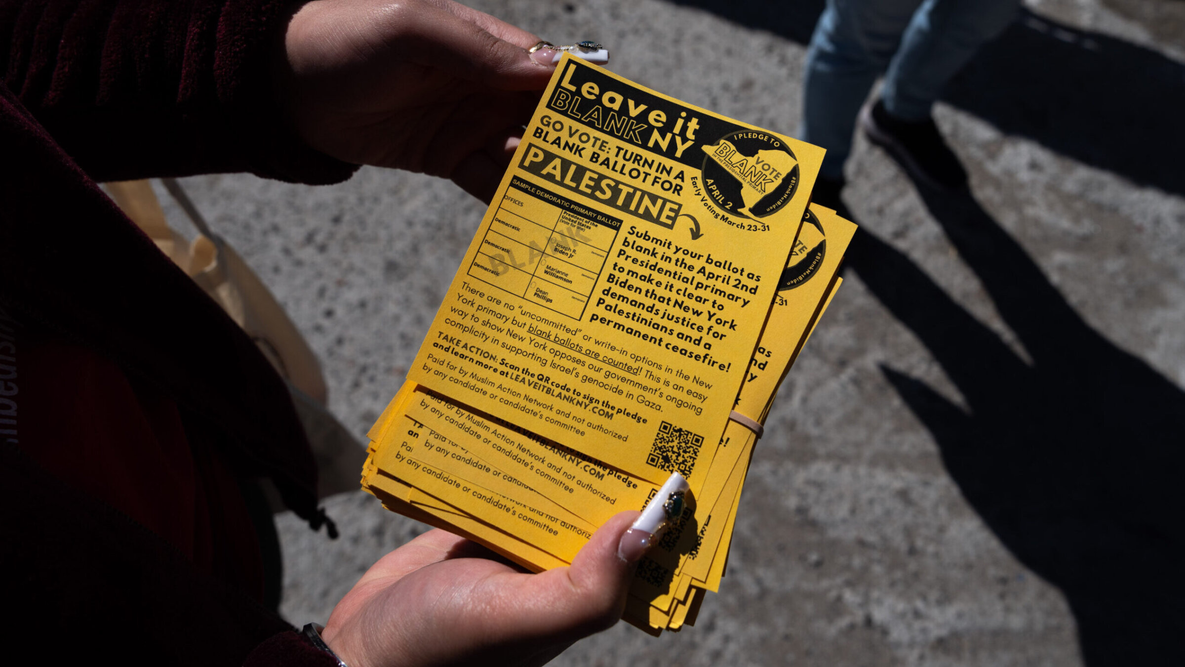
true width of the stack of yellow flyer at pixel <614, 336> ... 0.127 metres
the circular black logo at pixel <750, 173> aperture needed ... 0.037 metres
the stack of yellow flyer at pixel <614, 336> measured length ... 0.183 metres
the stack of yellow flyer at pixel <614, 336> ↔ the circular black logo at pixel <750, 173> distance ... 0.083 metres
